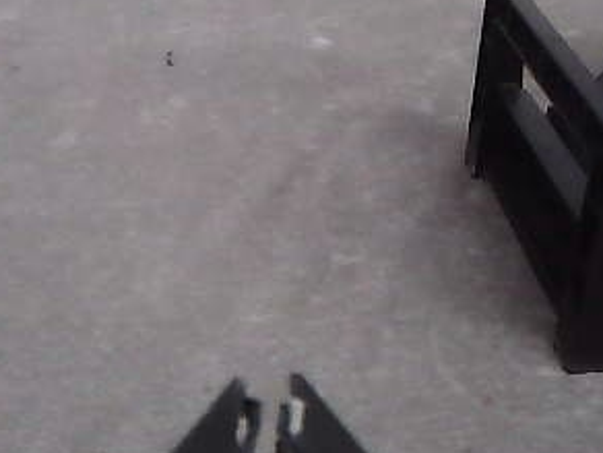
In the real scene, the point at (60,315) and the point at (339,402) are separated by 4 inches, point to point.
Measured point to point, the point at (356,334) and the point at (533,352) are 2 inches apart.
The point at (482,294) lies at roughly 12 inches from the camera.
